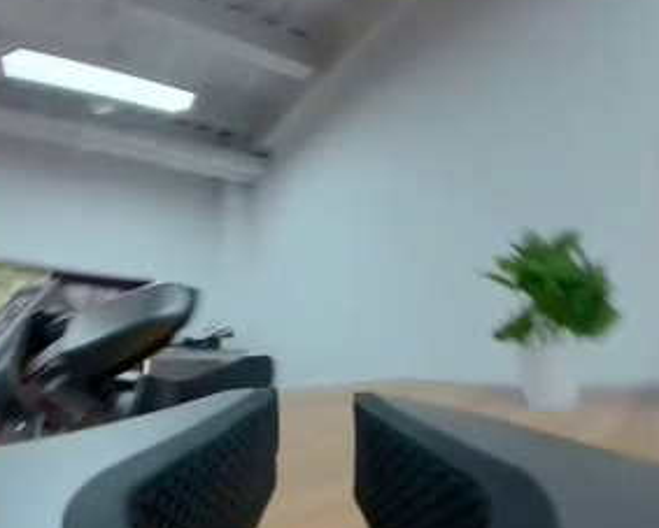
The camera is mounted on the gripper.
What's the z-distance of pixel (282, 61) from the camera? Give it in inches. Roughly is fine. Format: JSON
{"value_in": 87}
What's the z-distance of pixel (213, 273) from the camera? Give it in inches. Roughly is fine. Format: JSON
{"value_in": 146}
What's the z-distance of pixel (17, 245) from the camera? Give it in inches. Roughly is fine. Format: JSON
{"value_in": 105}
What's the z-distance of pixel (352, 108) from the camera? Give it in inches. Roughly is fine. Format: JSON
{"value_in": 87}
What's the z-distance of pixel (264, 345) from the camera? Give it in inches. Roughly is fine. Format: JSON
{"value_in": 119}
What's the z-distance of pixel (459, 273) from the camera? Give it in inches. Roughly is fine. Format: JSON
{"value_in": 60}
